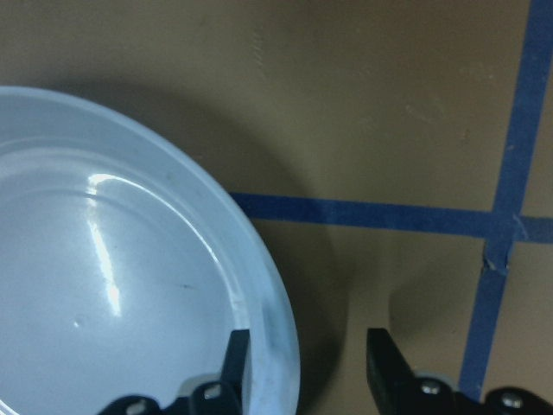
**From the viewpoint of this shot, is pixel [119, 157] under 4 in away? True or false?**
False

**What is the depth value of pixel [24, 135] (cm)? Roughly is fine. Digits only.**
16

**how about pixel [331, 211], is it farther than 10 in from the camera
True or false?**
False

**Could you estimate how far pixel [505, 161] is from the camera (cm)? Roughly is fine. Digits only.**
14

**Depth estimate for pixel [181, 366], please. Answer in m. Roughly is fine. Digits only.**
0.18

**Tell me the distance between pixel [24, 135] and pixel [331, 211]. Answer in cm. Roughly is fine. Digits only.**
12

